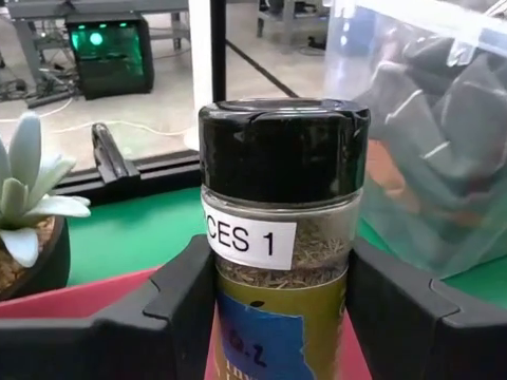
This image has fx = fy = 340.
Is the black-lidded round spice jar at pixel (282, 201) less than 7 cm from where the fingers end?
Yes

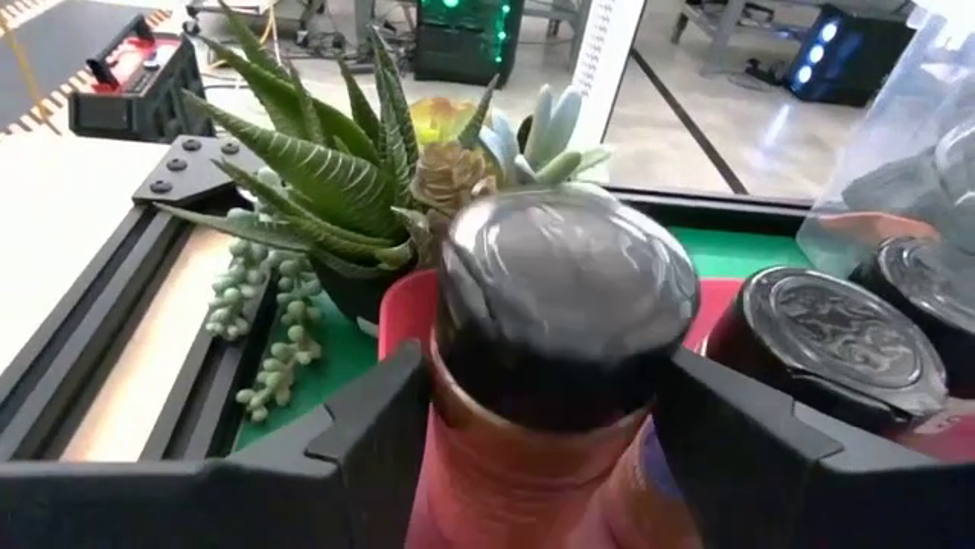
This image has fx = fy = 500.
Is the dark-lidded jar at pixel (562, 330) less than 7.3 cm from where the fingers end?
Yes

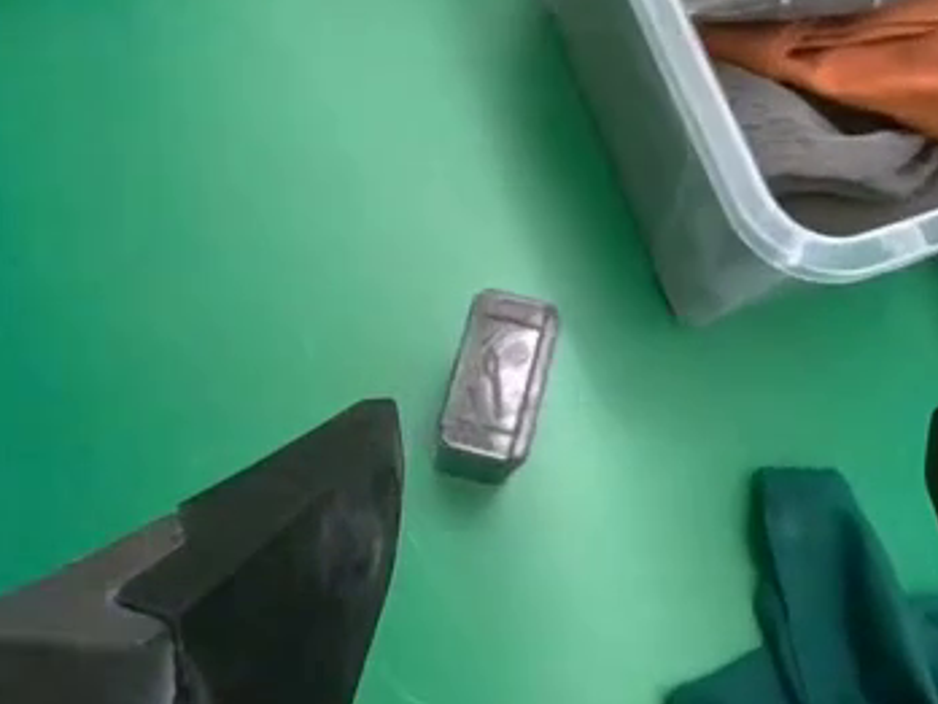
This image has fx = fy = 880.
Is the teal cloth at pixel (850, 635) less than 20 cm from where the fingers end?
No

